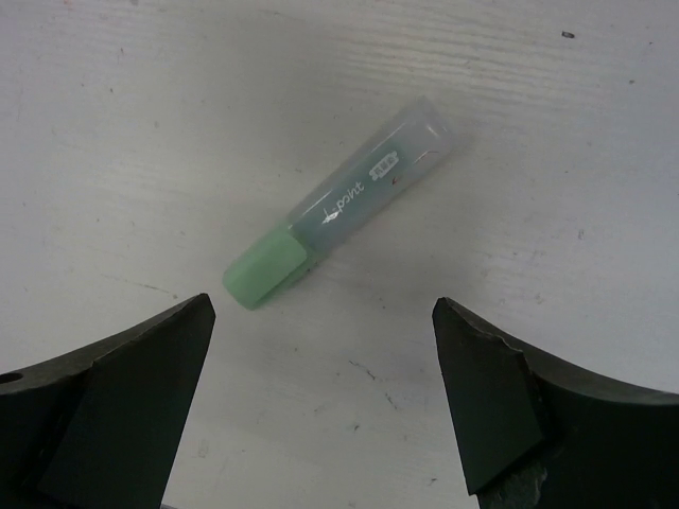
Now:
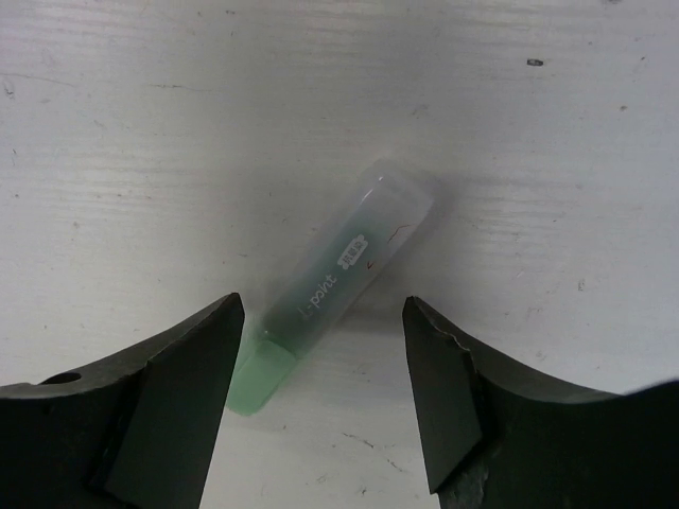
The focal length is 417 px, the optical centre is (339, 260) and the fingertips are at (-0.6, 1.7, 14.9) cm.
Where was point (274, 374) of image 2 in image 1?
[284, 267]
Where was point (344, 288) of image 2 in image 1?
[369, 199]
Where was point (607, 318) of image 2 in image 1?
[600, 269]
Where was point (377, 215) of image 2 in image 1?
[410, 138]
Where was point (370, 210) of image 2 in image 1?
[405, 134]
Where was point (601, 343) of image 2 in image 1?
[593, 292]
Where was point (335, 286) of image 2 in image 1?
[361, 195]
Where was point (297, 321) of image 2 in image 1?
[320, 221]
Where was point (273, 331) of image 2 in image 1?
[294, 227]
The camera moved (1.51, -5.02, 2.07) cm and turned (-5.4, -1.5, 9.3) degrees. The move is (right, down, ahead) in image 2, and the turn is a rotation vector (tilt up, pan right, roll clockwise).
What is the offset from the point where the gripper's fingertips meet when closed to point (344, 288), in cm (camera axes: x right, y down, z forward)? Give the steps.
Match in image 1: (369, 199)
Lens distortion: small
Corrected for the turn = (369, 199) rotated by (5.4, 1.5, -9.3) degrees = (367, 153)
Disparity in y = 153 − 288 = -135 px
Pixels from centre = 153 − 260 = -107 px
Depth = (focal length × move down − pixels from centre × move ahead) / disparity = (417 × (-5.02) − (-107) × 2.07) / (-135) = (-2093.34 − (-221.49)) / (-135) = -1871.85 / (-135) = 13.9 cm
Right of the camera = (x − centre x) × depth / focal length = (344 − 339) × 13.9 / 417 = 0.2 cm
Down from the camera = (y − centre y) × depth / focal length = (288 − 260) × 13.9 / 417 = 0.9 cm
Offset = (right, down, depth) − fingertips = (0.2, 0.9, 13.9) − (-0.6, 1.7, 14.9) = (0.8, -0.8, -1.0) cm
Between the fingers? maybe
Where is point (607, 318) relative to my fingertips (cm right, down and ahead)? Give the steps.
Match in image 1: (600, 269)
Lens distortion: small
Corrected for the turn = (600, 269) rotated by (5.4, 1.5, -9.3) degrees = (612, 185)
Disparity in y = 185 − 318 = -133 px
Pixels from centre = 185 − 260 = -75 px
Depth = (focal length × move down − pixels from centre × move ahead) / disparity = (417 × (-5.02) − (-75) × 2.07) / (-133) = (-2093.34 − (-155.25)) / (-133) = -1938.09 / (-133) = 14.6 cm
Right of the camera = (x − centre x) × depth / focal length = (607 − 339) × 14.6 / 417 = 9.4 cm
Down from the camera = (y − centre y) × depth / focal length = (318 − 260) × 14.6 / 417 = 2.0 cm
Offset = (right, down, depth) − fingertips = (9.4, 2.0, 14.6) − (-0.6, 1.7, 14.9) = (10.0, 0.3, -0.3) cm
Between the fingers? no
